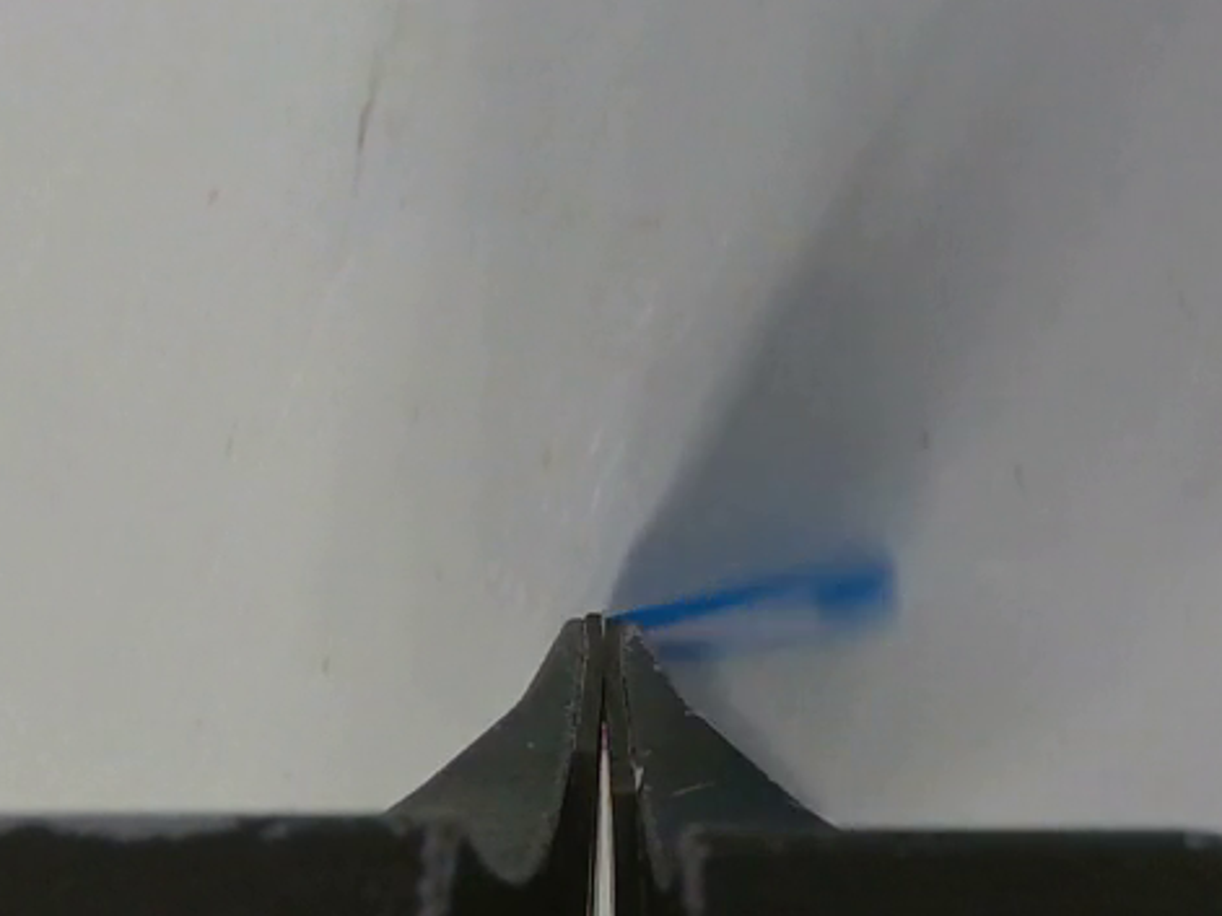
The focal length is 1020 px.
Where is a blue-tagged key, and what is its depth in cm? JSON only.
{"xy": [795, 605], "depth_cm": 16.7}
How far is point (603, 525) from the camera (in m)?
0.171
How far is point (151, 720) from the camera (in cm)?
20.4
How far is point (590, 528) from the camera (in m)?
0.171
